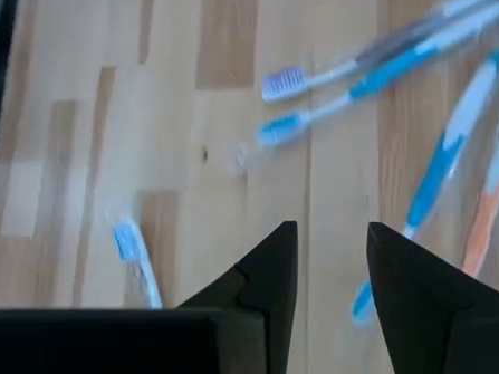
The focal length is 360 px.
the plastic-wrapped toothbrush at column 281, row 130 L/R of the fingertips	left
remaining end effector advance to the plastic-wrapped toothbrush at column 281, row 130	134 mm
